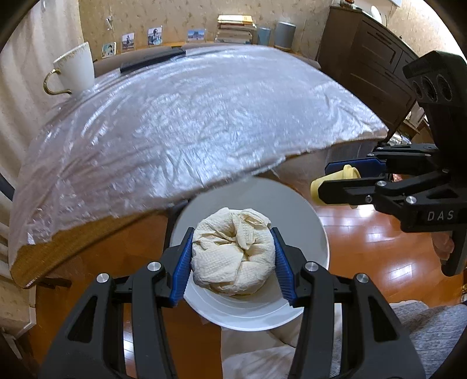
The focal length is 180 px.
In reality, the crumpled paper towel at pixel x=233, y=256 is 4.9 cm wide.
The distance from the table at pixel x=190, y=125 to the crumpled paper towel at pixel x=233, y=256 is 14.9 cm.
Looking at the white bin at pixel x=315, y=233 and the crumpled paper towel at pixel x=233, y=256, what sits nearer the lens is the crumpled paper towel.
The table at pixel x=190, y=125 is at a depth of 18.6 cm.
